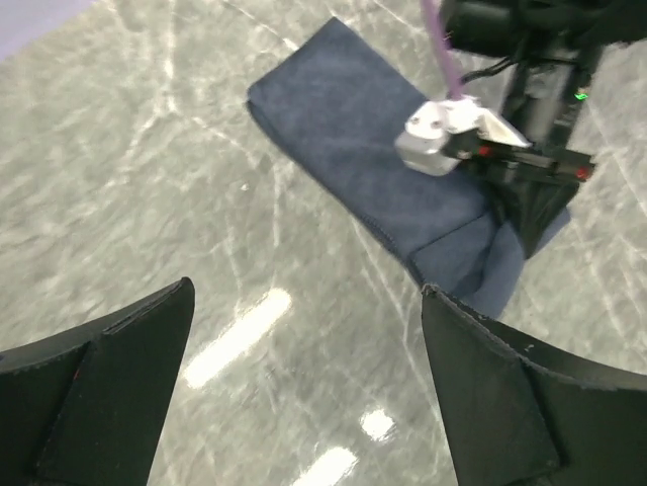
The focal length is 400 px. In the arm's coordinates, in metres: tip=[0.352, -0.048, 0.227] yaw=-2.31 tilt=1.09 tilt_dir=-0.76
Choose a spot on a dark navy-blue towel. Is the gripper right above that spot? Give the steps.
Dark navy-blue towel: at (336, 106)
Where the gripper would land: (304, 315)
Offset right in the image ≈ 0.028 m
Offset up in the image ≈ 0.213 m
Image right, in the arm's axes = (cos(yaw), sin(yaw)) = (cos(-2.31), sin(-2.31)) = (-0.674, -0.739)
Image up, in the arm's axes = (-sin(yaw), cos(yaw)) = (0.739, -0.674)
Move = offset right × image right + offset up × image up = 0.028 × (-0.674, -0.739) + 0.213 × (0.739, -0.674) = (0.139, -0.164) m
New position = tip + move = (0.352, -0.048) + (0.139, -0.164) = (0.491, -0.212) m
Length of the move = √(0.139² + (-0.164)²) = 0.215 m
Lined up (within 0.02 m)? 0.215 ≥ 0.02, so no
